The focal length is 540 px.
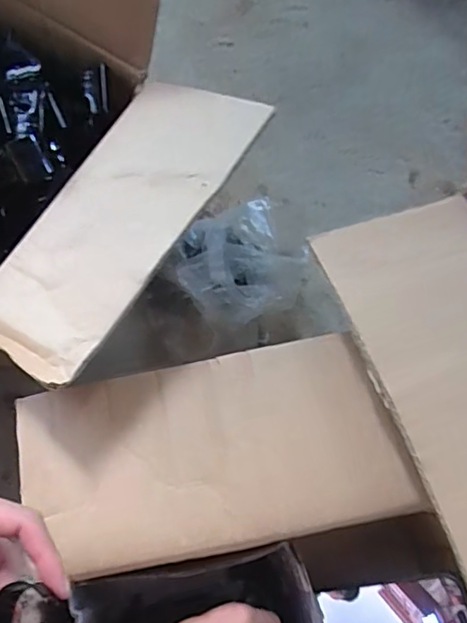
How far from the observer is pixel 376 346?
0.379 m

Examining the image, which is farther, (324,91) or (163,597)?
(324,91)

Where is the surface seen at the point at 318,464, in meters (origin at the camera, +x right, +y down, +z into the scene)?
(0.060, 0.108, 0.373)

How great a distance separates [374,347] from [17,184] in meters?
0.315

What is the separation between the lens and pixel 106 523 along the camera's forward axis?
357 millimetres

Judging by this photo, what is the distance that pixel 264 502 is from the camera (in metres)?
0.363

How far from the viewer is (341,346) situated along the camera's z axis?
0.408 m

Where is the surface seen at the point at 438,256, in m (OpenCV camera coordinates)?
(0.155, -0.040, 0.422)

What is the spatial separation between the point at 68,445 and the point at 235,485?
12.7 centimetres

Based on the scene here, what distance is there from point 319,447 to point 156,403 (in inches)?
4.87

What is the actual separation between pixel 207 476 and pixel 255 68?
495mm

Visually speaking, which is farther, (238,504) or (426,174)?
(426,174)

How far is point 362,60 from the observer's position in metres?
0.670

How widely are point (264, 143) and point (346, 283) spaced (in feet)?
0.864

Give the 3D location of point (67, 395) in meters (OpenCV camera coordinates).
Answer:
(-0.127, 0.065, 0.402)

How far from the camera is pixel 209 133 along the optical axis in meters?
0.423

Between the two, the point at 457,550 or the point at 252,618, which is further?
the point at 252,618

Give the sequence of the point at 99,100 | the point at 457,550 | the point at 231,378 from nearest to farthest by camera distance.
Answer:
the point at 457,550 < the point at 231,378 < the point at 99,100

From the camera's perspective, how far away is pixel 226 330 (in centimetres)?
49.3

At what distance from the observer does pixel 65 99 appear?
0.508m

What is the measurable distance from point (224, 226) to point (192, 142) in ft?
0.363

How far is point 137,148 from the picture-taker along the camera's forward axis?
1.471 ft

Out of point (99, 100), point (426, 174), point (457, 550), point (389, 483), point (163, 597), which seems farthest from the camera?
point (426, 174)
